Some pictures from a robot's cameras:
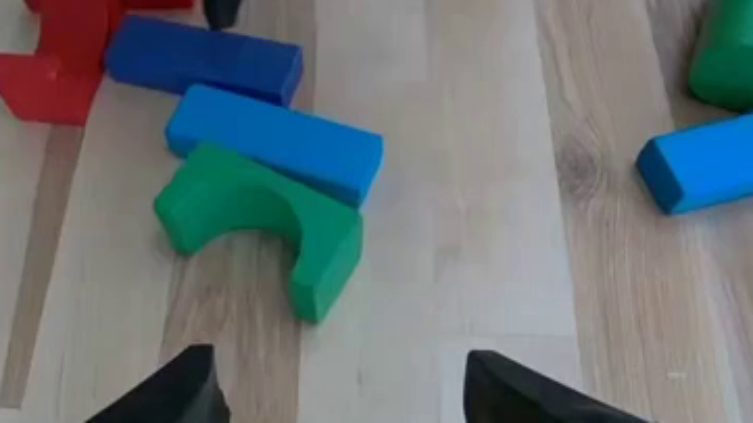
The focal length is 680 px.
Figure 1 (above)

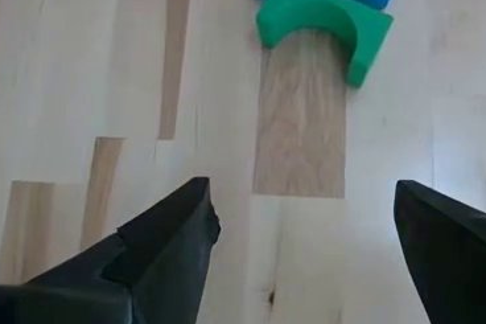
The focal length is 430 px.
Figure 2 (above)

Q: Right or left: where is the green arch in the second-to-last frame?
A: left
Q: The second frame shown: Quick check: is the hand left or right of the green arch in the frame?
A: left
